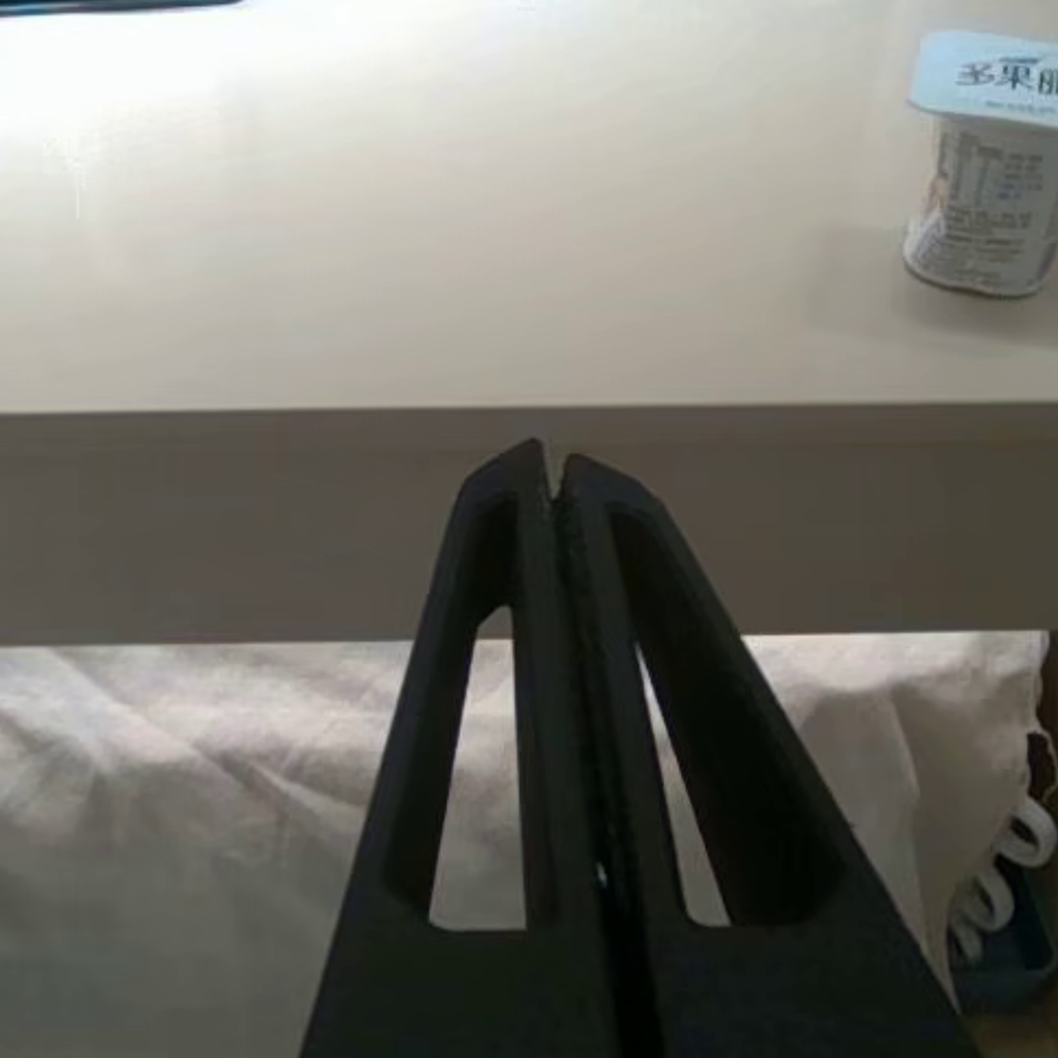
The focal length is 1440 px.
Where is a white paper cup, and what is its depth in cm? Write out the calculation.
Pixel: (1008, 165)
Opposite edges: (969, 289), (1014, 126)
Size in pixels = √((1014 − 969)² + (289 − 126)²) = 169 px
Actual size ≈ 5.1 cm
Depth = focal length × actual size ÷ size in pixels = 1440 × 5.1 ÷ 169 = 43.5 cm
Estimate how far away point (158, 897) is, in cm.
74.2
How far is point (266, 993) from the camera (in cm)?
75.8
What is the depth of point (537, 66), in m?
0.570
